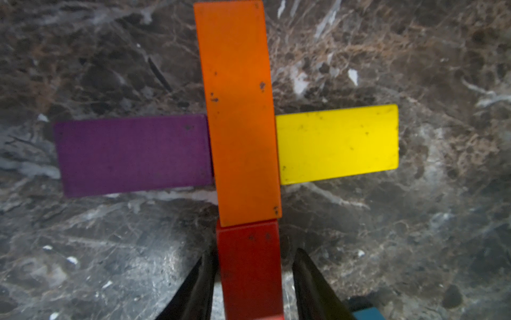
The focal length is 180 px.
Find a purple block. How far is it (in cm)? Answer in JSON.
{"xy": [132, 155], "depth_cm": 7.3}
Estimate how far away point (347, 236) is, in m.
0.106
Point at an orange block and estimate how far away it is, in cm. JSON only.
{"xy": [237, 111], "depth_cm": 7.7}
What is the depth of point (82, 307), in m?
0.091
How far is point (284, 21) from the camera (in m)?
0.089
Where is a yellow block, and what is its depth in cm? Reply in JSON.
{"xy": [337, 144], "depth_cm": 8.3}
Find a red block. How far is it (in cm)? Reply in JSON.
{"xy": [249, 276], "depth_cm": 8.4}
